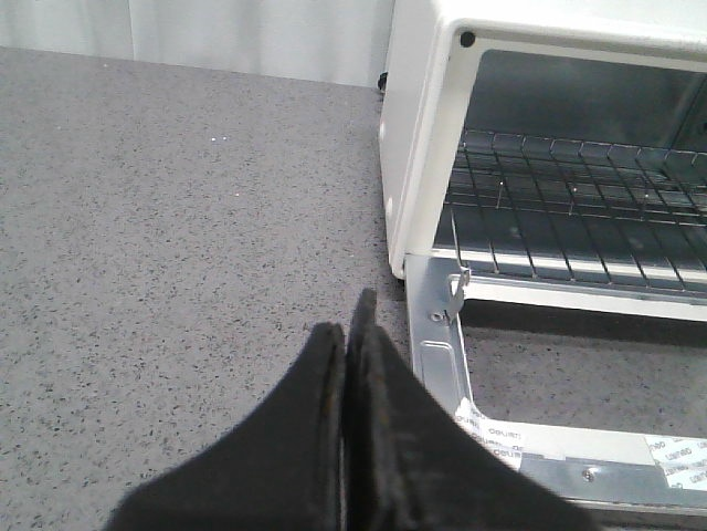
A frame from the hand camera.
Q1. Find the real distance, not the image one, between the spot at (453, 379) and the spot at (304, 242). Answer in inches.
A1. Approx. 7.2 inches.

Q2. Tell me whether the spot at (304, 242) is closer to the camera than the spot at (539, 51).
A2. No.

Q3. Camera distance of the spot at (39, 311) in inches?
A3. Approx. 13.9 inches.

